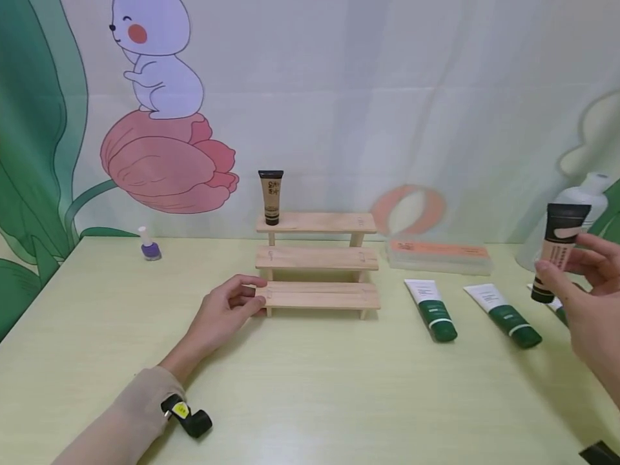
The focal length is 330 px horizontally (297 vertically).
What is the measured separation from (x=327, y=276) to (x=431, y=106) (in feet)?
1.182

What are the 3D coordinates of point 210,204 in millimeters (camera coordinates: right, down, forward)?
(-197, -62, 643)

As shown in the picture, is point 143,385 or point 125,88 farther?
point 125,88

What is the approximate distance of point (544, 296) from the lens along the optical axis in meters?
0.445

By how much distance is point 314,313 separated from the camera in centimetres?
55.6

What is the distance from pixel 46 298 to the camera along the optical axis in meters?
0.553

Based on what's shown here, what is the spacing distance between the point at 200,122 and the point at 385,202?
1.220 feet

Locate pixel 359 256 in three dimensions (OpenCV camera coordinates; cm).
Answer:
(8.2, 4.4, 57.0)

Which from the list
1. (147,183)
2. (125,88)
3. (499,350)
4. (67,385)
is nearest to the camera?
(67,385)

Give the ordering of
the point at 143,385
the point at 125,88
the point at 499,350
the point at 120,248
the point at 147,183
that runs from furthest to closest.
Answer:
the point at 120,248
the point at 147,183
the point at 499,350
the point at 125,88
the point at 143,385

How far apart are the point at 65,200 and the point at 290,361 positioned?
1.814ft

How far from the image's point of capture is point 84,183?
0.587 metres

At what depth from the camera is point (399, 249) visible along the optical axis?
2.247 ft

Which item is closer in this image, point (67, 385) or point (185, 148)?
point (67, 385)

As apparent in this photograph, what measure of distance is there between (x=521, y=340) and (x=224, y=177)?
1.822 feet

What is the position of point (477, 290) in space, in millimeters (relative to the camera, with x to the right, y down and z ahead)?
(288, 112, 618)

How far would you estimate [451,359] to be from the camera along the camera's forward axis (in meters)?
0.521

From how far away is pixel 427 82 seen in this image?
1.670 ft

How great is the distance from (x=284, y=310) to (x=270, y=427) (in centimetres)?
18.9

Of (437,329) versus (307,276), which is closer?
(437,329)

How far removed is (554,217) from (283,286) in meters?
0.370

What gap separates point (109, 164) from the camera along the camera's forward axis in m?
0.552

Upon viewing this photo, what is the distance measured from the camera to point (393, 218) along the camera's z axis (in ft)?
2.244
